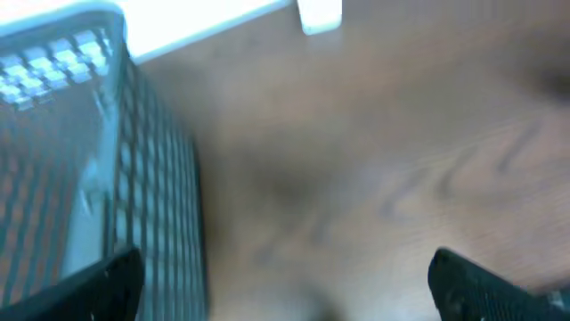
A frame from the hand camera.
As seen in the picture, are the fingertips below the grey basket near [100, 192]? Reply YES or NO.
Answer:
YES
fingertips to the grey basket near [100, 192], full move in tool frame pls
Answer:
Left 142 mm, down 46 mm, forward 115 mm
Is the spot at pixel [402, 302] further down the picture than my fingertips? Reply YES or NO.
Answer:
YES
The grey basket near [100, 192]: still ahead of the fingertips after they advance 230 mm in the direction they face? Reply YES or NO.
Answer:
NO
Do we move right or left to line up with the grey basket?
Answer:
Left
